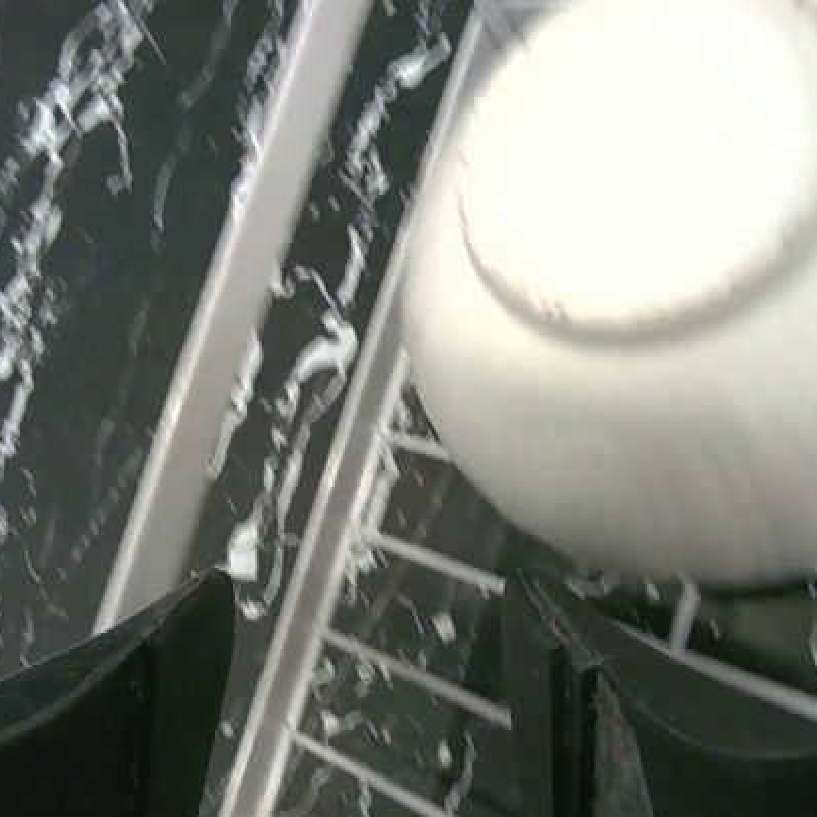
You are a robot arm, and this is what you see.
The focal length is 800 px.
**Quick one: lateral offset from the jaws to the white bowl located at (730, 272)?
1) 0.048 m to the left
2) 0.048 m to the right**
2) 0.048 m to the right

